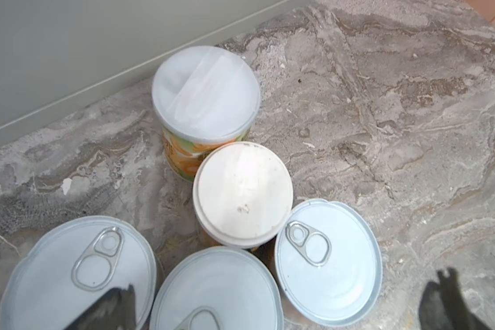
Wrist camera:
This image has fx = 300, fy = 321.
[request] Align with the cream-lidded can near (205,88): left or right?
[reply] From what I can see, left.
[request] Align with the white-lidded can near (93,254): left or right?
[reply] From what I can see, left.
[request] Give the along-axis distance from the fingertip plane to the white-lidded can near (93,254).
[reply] 6.5 centimeters ahead.
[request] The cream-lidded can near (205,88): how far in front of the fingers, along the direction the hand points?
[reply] Around 13.8 centimeters forward.
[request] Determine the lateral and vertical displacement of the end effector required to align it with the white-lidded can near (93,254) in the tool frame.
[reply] Go 10.2 centimeters left and 5.0 centimeters down.
